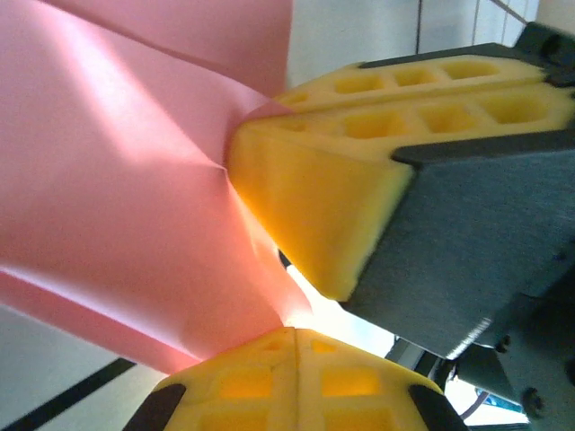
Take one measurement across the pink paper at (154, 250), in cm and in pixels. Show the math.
Physical size ~ 6.3 cm
Opposite edges: (154, 48), (154, 366)
Size in pixels = 366 - 48 = 318 px
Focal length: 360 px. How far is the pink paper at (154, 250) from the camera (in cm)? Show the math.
Depth = focal length * physical size / size in pixels = 360 * 6.3 / 318 = 7.1 cm
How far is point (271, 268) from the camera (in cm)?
9.9
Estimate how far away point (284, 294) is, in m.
0.105
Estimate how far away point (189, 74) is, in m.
0.069
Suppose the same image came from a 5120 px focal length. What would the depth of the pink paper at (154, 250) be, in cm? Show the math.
Depth = focal length * physical size / size in pixels = 5120 * 6.3 / 318 = 101.4 cm
